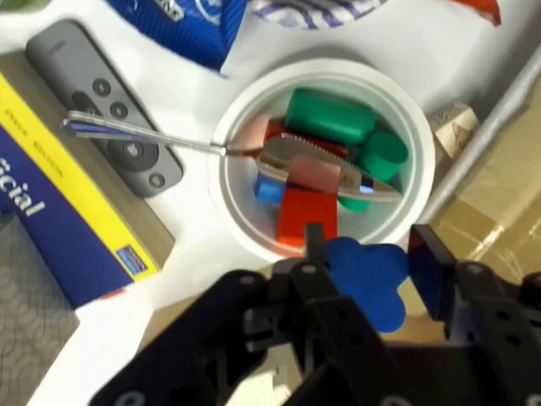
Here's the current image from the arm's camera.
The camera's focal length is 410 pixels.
Prompt: Estimate how far from the lens the blue block at 369,287 is.
A) 60mm B) 96mm C) 153mm
Response: C

Prompt: I want the one farther from the camera, the spot at 394,191 or the spot at 128,277.
A) the spot at 128,277 B) the spot at 394,191
Response: A

Prompt: the camera and the spot at 34,299 less than 700mm apart?
A) No B) Yes
Response: B

Prompt: For this image, determine the depth of the spot at 272,181.
A) 303mm B) 485mm
Response: A

Prompt: Check which of the spot at 11,323 and the spot at 143,251 is farther from the camera.
A) the spot at 11,323 B) the spot at 143,251
Response: B

Prompt: What is the distance between the camera and the spot at 199,203?
A) 660mm B) 354mm
Response: B

Prompt: Measure how far the blue block at 369,287 and the spot at 128,277 are from each other.
A) 144mm B) 240mm
Response: B

